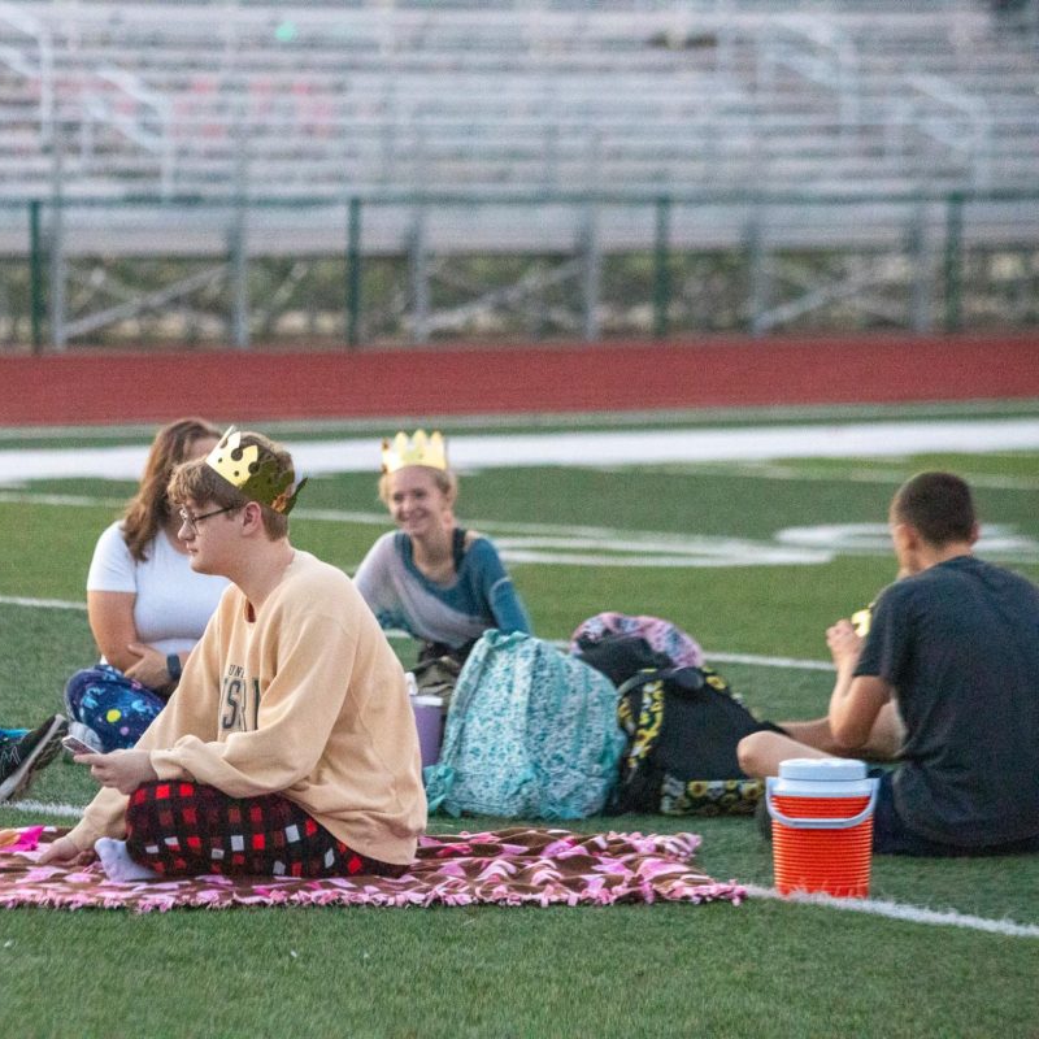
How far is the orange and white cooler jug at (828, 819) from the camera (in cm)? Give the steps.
Endpoints: (826, 757), (826, 895)
Actual size ≈ 32.5 cm
Size in pixels = 895 - 757 = 138 px
Focal length ≈ 4690 px
Depth = focal length * actual size / size in pixels = 4690 * 32.5 / 138 = 1104.5 cm
